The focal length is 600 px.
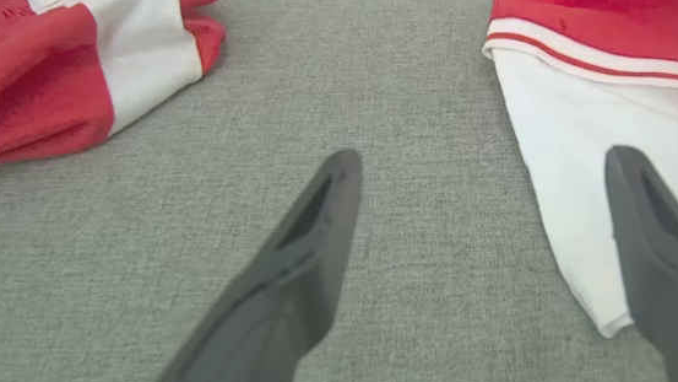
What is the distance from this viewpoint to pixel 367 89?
260 millimetres

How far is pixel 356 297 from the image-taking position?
194 millimetres

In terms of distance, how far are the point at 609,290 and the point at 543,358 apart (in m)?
0.029

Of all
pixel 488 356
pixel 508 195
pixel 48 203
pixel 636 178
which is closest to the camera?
pixel 636 178

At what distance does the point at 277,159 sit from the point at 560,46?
0.406 ft

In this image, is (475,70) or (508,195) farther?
(475,70)

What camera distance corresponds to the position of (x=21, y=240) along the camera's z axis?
0.777 feet

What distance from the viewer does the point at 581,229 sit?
7.28 inches

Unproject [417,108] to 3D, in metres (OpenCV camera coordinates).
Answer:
(0.032, -0.034, 0.245)

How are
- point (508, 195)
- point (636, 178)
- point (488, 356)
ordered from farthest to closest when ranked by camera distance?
point (508, 195) → point (488, 356) → point (636, 178)

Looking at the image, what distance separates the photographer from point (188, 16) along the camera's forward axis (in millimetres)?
285

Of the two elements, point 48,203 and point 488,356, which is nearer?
point 488,356

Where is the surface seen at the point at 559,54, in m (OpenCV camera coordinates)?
(0.090, -0.056, 0.231)

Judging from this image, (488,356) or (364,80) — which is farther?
(364,80)

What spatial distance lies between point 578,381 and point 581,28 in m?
0.150

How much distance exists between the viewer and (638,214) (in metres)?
0.083

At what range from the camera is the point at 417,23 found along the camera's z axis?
293 millimetres

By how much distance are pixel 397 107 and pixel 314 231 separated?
16.3cm

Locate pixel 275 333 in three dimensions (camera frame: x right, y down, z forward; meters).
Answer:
(-0.008, 0.018, 0.081)

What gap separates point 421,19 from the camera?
29.6cm

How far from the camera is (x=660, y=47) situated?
22.2 cm

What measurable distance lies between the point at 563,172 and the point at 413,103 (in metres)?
0.075

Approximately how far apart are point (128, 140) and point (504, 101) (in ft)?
0.507
